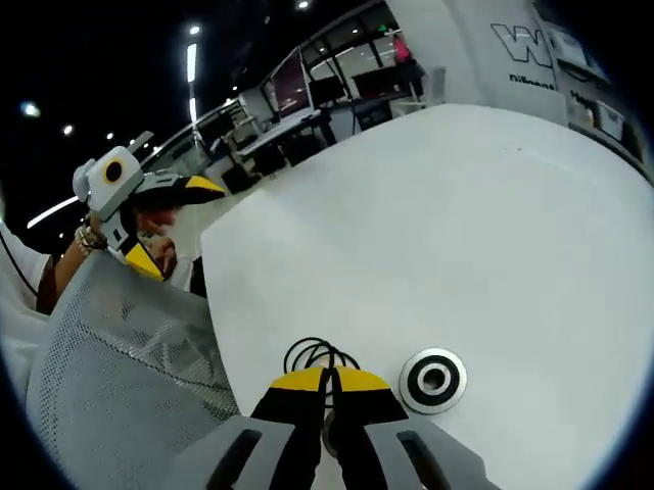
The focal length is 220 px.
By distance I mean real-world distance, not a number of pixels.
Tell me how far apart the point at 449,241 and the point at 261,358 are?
208mm

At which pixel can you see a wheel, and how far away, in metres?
[432,377], 0.102 metres

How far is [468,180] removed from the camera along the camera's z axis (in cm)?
24.7

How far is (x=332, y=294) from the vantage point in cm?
19.7

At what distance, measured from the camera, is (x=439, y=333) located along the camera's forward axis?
0.135 meters

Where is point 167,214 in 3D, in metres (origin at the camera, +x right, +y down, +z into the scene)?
(-0.206, -0.056, 0.213)

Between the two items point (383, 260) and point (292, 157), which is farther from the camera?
point (292, 157)

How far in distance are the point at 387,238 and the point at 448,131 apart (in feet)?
1.386

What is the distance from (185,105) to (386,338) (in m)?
5.509

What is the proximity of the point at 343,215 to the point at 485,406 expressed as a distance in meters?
0.259

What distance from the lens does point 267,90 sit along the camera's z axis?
13.249ft

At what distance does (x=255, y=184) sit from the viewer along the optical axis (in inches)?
129.42

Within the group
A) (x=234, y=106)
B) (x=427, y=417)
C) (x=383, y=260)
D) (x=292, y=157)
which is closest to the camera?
(x=427, y=417)

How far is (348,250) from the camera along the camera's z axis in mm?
230

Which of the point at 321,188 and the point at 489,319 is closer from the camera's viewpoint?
the point at 489,319

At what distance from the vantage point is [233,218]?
1.429 feet

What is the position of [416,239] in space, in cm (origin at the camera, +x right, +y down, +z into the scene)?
(8.7, -2.0, 20.6)

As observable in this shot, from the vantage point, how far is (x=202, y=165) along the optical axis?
4291 mm
